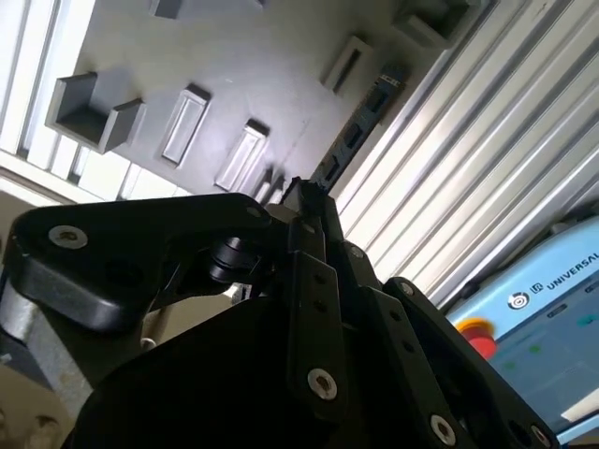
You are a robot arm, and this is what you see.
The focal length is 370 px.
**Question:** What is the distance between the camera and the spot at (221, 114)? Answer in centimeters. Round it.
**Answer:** ~26 cm

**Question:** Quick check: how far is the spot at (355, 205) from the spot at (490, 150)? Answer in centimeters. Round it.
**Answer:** ~11 cm

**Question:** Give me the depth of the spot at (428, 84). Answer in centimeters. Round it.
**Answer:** ~26 cm

